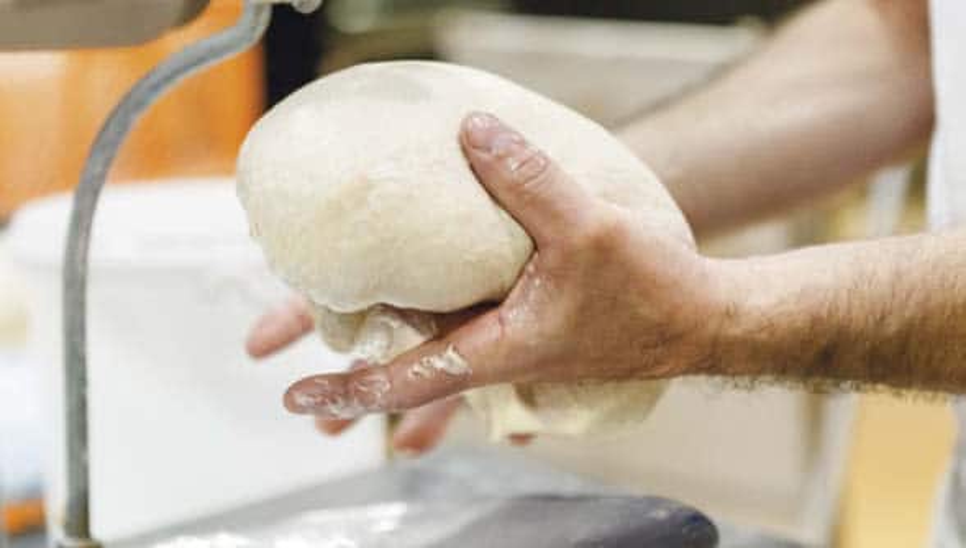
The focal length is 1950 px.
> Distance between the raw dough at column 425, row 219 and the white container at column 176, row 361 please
472 mm
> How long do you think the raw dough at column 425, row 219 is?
221 mm
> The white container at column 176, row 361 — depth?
1324 mm
